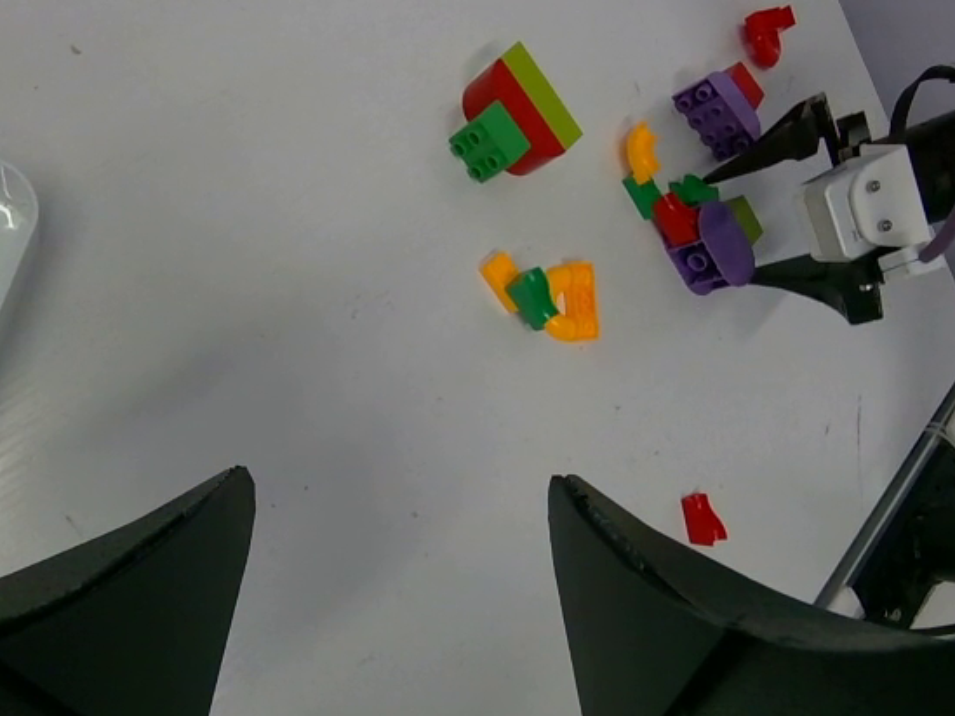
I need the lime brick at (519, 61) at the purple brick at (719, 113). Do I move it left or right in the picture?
right

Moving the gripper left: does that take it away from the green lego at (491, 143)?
yes

